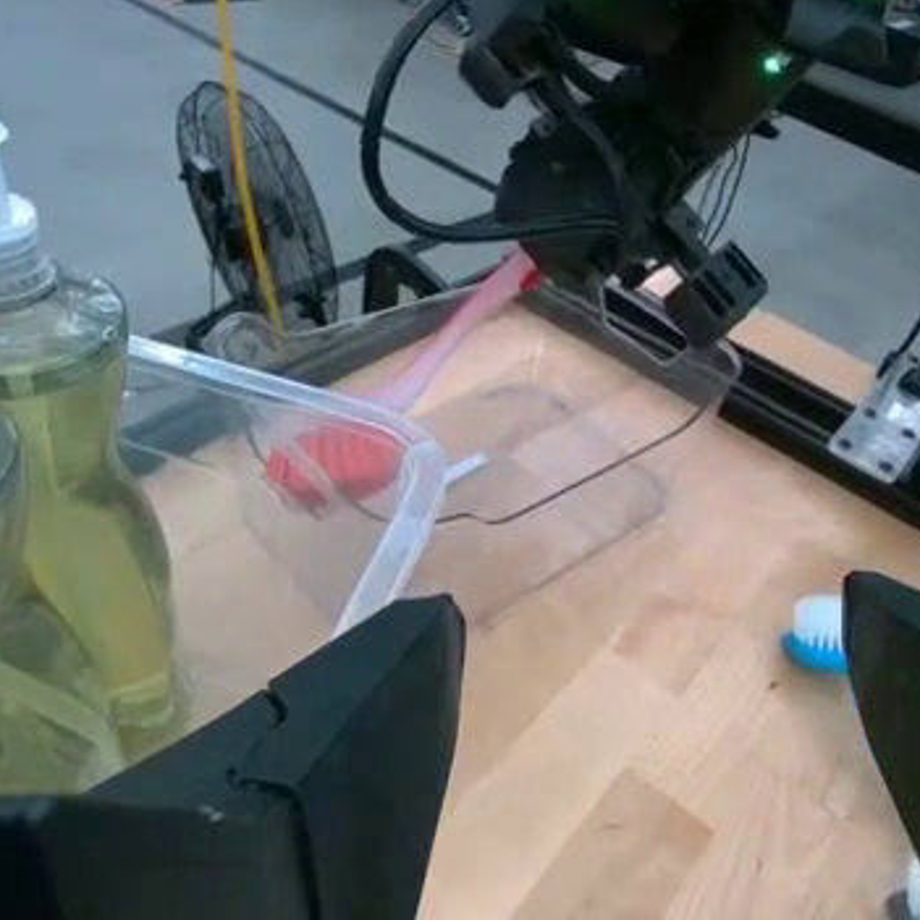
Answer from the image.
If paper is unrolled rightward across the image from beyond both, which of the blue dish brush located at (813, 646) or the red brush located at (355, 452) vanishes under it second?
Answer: the blue dish brush
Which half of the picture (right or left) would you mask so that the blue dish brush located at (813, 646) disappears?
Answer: right
